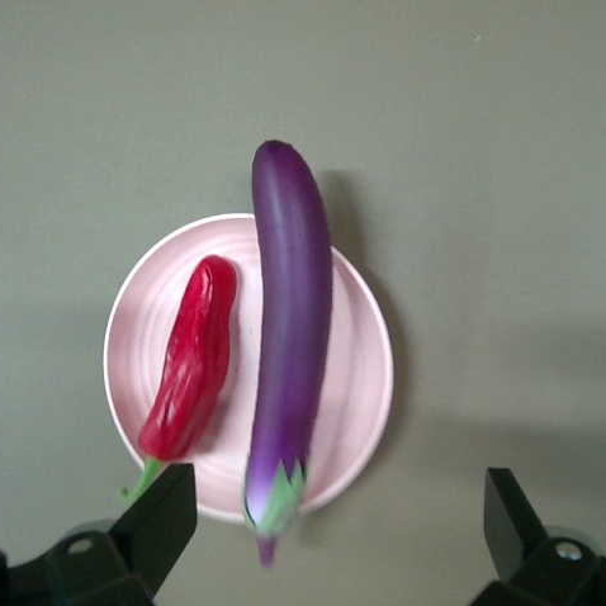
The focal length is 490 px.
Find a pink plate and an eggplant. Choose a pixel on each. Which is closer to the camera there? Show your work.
Pink plate: pixel (365, 382), depth ≈ 31.3 cm
Eggplant: pixel (288, 341), depth ≈ 26.4 cm
Depths: 26.4 < 31.3
Closer to the camera: eggplant
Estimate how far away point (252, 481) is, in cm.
27.8
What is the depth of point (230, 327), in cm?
33.6
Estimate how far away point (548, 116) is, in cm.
29.9
